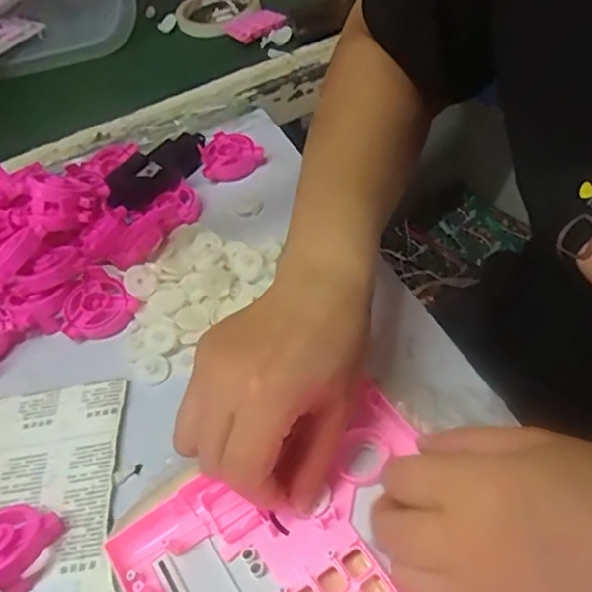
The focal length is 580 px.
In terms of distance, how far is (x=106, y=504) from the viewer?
1.157 feet

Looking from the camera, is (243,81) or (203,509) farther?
(243,81)

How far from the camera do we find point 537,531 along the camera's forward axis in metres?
0.202

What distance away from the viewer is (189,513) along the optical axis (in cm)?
30.5

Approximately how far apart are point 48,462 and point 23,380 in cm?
7.8

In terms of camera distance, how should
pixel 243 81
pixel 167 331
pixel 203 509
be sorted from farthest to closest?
pixel 243 81 → pixel 167 331 → pixel 203 509

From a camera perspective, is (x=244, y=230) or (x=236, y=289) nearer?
(x=236, y=289)

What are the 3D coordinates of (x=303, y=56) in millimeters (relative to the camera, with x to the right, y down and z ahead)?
(10, -241, 616)

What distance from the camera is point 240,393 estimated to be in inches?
10.36

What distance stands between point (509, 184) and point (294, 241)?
76.6 centimetres

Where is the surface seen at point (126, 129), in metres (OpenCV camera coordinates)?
(-0.157, -0.155, 0.583)

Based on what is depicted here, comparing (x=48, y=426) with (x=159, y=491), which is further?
(x=48, y=426)

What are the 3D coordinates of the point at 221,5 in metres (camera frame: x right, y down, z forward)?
(-0.086, -0.346, 0.742)

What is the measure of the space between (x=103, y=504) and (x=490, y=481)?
9.46 inches

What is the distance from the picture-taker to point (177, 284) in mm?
443

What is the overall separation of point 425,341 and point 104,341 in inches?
9.18

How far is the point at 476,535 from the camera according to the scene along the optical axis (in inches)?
8.29

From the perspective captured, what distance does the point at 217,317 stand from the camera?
1.399 ft

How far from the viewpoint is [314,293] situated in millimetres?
289

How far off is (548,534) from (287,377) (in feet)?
0.408

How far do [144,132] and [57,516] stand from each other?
365 mm

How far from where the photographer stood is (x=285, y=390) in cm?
26.0

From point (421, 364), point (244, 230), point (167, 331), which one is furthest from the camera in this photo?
point (244, 230)
